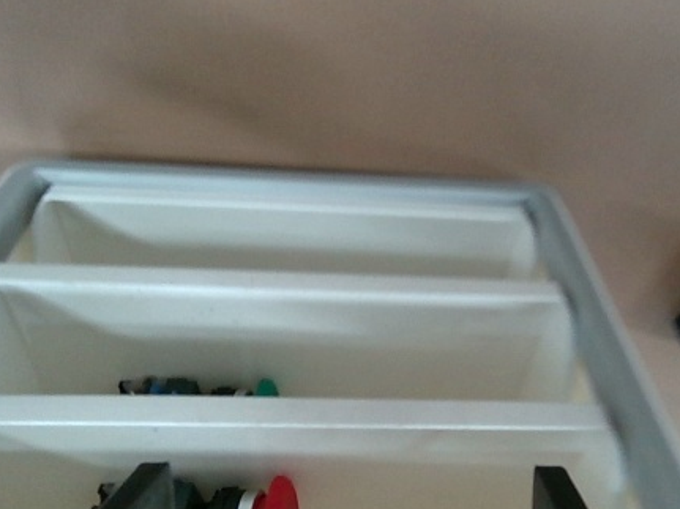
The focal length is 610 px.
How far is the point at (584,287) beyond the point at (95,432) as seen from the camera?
About 50 millimetres.

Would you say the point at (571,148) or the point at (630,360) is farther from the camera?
The point at (571,148).

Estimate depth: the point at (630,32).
About 281 millimetres.

